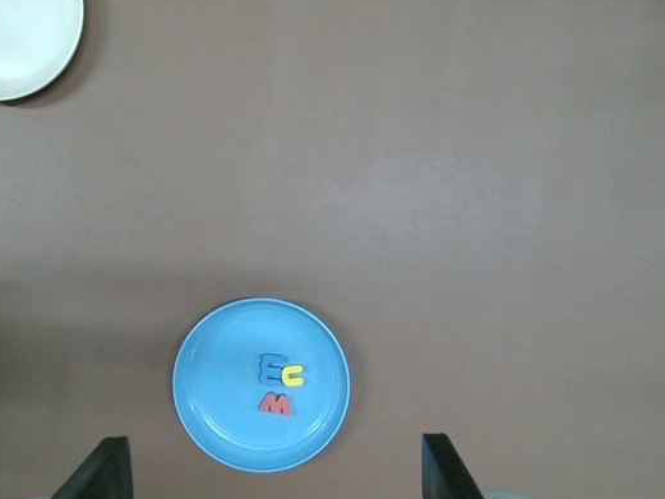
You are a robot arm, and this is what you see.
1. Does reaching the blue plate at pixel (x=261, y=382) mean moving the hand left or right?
left
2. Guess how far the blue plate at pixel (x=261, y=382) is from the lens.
around 22.3 inches
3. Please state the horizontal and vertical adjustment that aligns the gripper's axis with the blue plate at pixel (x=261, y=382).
left 1.7 inches, down 4.9 inches
